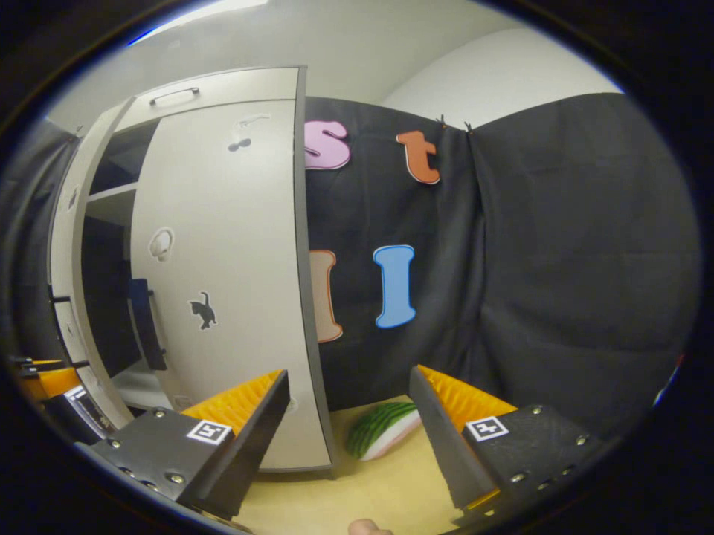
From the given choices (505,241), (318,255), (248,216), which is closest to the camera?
(248,216)

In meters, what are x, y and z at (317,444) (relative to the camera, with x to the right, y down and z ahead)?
(-0.067, 0.356, 0.307)

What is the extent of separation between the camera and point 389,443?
1.163ft

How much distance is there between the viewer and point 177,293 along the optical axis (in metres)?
0.24

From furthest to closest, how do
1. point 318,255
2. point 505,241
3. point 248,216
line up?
point 505,241
point 318,255
point 248,216

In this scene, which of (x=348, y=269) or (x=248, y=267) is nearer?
(x=248, y=267)

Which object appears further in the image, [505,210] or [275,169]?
[505,210]

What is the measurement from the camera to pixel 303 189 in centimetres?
30.2

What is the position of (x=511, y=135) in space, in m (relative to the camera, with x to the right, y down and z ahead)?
(0.638, -0.616, 0.680)

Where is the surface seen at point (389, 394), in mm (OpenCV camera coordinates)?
(124, 530, 754)

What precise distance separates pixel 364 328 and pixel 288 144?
0.61 meters

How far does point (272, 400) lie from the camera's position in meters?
0.10

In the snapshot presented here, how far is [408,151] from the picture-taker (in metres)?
0.76

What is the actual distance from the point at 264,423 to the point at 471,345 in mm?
968

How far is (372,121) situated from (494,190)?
0.56 m

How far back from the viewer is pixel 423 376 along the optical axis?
5.06 inches

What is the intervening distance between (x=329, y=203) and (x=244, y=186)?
41.8cm

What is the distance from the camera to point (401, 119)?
761mm

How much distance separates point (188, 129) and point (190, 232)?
0.649 ft

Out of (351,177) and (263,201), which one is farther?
(351,177)

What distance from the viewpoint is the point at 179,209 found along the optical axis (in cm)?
24.2

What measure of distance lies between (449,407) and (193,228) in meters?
0.33

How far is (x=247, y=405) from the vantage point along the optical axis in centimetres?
9.1
